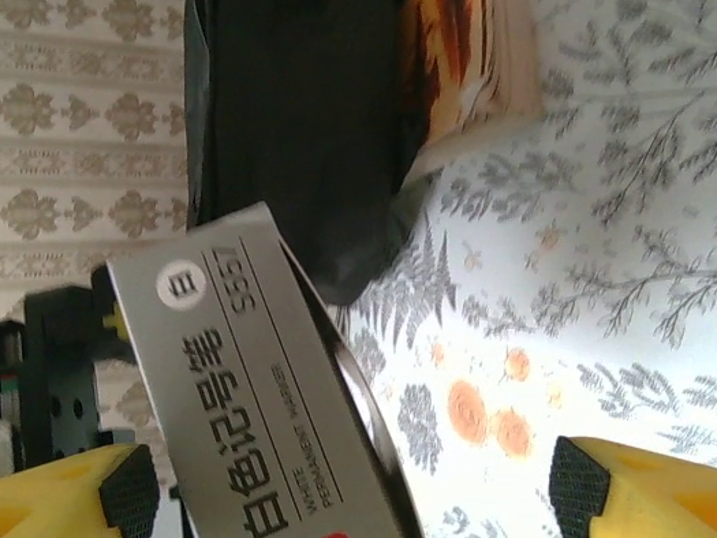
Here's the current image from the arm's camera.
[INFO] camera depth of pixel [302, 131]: 289 mm
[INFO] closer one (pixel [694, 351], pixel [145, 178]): pixel [694, 351]
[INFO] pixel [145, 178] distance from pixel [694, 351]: 742 mm
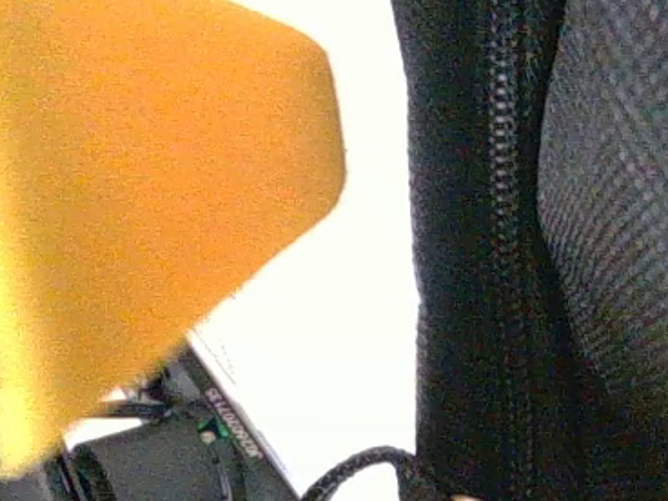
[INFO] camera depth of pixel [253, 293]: 299 mm
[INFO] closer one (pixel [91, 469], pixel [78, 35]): pixel [78, 35]
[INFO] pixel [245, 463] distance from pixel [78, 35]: 290 mm
